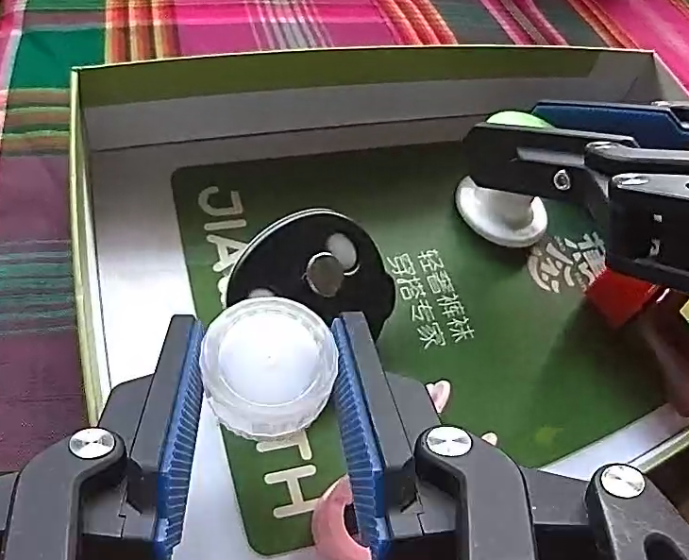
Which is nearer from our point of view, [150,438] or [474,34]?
[150,438]

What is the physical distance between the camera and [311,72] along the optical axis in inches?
6.91

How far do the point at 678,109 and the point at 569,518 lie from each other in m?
0.142

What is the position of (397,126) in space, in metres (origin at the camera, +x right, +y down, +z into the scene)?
(0.020, -0.055, 0.205)

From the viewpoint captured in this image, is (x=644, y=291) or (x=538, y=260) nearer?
(x=644, y=291)

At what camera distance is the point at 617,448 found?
6.29 inches

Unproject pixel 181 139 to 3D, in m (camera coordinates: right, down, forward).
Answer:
(-0.052, -0.045, 0.178)

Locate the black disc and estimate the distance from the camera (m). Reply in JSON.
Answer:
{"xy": [311, 263], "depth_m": 0.140}

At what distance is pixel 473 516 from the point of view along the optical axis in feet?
0.237

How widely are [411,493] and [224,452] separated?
67mm

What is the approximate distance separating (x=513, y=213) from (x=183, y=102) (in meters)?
0.112

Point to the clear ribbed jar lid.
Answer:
(269, 368)

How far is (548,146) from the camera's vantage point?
148 millimetres

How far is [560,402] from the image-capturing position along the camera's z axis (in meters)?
0.164

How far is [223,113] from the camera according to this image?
176 millimetres

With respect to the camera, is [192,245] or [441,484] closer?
[441,484]

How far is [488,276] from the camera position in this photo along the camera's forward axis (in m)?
0.182

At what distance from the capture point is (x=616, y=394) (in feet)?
0.557

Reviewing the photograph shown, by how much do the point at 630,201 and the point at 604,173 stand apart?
0.028 meters

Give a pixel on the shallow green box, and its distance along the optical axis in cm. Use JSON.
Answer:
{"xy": [359, 64], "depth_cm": 17.9}
